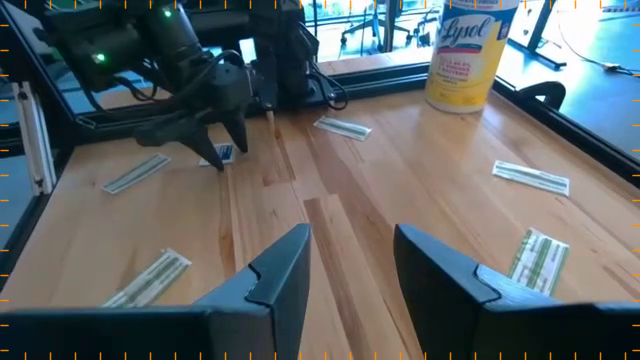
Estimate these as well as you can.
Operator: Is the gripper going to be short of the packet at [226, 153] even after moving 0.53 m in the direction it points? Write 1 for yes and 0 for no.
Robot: 0
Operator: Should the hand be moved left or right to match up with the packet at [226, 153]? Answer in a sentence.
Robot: It's left for the packet at [226, 153].
